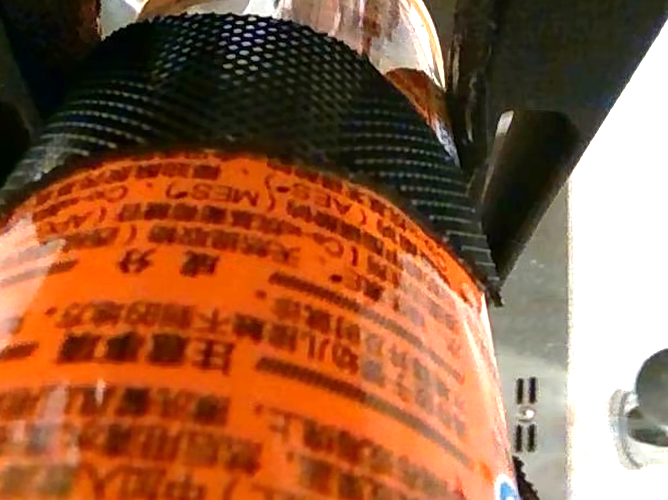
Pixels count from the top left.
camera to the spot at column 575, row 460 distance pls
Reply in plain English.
Approximately 41.1 cm.

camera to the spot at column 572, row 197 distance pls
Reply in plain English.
About 49.1 cm from the camera.

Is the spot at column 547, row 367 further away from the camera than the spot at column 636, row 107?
No.

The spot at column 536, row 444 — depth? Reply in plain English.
It's 42.9 cm away.

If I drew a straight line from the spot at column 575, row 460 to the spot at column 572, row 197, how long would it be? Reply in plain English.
That's roughly 18.2 cm.

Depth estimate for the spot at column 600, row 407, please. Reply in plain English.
The depth is 42.5 cm.

